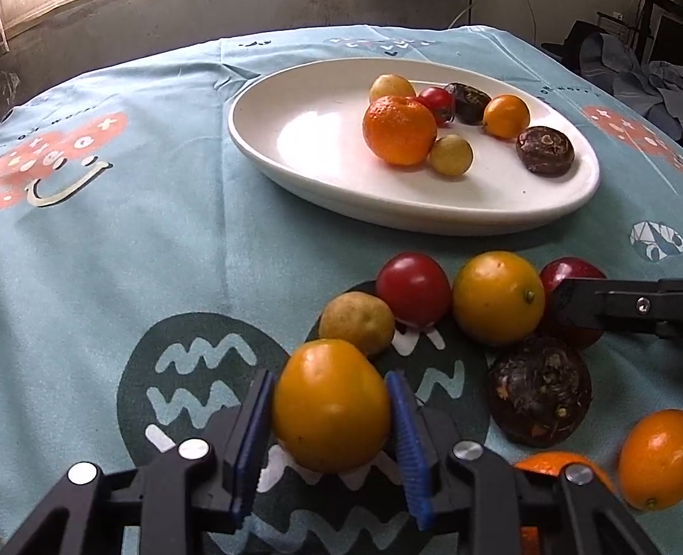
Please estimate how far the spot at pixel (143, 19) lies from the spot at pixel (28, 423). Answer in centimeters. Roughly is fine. 106 centimeters
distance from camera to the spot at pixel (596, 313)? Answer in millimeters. It's roughly 109 millimeters from the lens.
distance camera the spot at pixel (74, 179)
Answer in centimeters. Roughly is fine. It's roughly 22 centimeters from the lens.
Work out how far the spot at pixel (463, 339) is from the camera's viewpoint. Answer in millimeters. The camera is 149 millimeters from the spot at pixel (463, 339).
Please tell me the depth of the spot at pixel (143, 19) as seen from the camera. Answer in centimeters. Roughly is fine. It's 74 centimeters away.
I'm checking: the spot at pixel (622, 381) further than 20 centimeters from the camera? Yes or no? no
